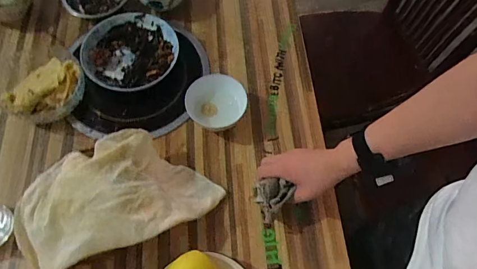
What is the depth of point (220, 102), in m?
0.692
